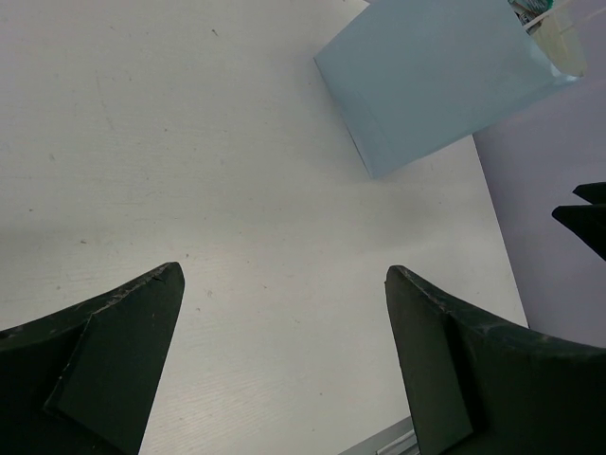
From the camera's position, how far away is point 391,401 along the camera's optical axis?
1.586 feet

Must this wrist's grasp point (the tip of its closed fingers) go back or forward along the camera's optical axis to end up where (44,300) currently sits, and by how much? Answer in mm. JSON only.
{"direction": "forward", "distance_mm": 152}

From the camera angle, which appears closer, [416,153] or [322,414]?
[322,414]

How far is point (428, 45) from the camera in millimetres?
428

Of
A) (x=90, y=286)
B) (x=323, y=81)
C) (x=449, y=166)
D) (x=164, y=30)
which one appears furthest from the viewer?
(x=449, y=166)

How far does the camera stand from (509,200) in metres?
0.80

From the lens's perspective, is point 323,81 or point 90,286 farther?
point 323,81

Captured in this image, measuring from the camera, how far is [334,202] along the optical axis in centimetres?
51.5

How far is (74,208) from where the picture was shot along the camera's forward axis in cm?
33.1

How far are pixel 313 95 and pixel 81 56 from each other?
0.988 ft

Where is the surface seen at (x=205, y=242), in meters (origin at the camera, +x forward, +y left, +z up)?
(0.394, 0.095, -0.012)

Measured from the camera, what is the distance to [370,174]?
1.880 ft

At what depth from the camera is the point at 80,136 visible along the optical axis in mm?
350

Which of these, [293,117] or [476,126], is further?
[293,117]

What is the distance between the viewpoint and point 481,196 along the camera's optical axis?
2.472 ft

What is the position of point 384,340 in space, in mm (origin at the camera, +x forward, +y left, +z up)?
(503, -121, -148)

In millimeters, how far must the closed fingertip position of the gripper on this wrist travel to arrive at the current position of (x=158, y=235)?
255

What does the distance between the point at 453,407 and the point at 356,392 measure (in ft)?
1.32

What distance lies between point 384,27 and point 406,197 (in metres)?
0.26

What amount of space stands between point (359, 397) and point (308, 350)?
0.312ft

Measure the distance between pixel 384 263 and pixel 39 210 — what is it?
0.42 metres

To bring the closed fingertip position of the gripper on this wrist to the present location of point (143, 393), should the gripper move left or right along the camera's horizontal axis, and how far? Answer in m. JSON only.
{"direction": "left", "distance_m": 0.041}

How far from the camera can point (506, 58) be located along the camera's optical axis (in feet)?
1.24

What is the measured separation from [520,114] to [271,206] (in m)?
0.63

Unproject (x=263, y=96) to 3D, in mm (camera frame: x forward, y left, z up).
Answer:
(492, 42, 179)

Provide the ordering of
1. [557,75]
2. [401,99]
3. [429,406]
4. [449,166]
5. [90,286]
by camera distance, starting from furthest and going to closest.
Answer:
[449,166] → [401,99] → [557,75] → [90,286] → [429,406]

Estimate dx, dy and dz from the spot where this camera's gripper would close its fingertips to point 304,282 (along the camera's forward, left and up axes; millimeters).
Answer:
(303, -16, -46)
